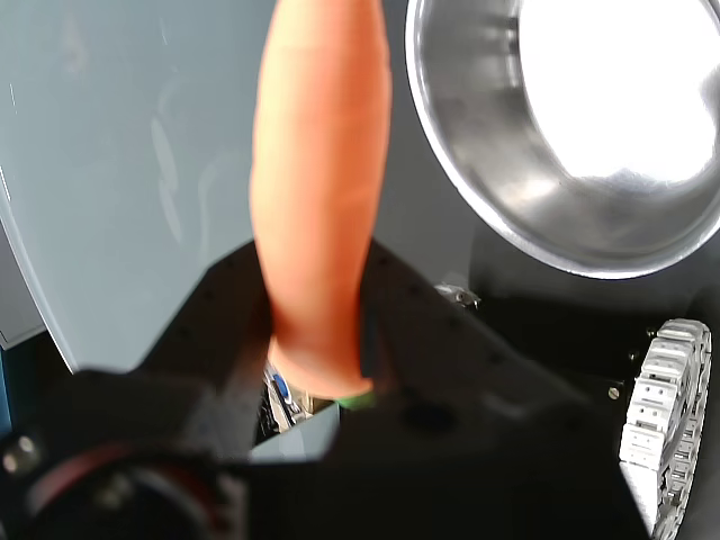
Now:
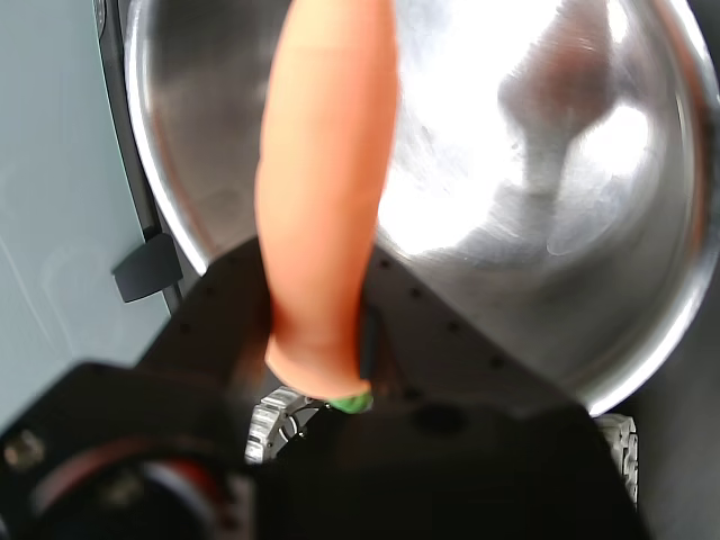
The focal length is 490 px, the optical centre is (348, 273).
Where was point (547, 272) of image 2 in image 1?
[664, 199]
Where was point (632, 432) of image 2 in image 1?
[709, 352]
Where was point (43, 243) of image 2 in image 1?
[242, 131]
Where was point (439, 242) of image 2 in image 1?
[594, 169]
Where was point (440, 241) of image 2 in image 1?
[595, 168]
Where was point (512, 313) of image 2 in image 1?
[640, 219]
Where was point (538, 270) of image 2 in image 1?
[659, 197]
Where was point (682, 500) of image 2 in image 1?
out of view
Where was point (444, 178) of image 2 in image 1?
[604, 124]
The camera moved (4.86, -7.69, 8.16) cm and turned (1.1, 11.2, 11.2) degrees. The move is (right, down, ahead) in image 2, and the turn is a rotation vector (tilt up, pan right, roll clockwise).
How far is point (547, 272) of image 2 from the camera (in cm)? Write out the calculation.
Match in image 1: (664, 199)
Lens distortion: too large to triangulate
Estimated depth ≈ 20.8 cm
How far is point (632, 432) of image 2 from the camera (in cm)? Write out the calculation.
Match in image 1: (709, 352)
Lens distortion: too large to triangulate
Estimated depth ≈ 23.0 cm
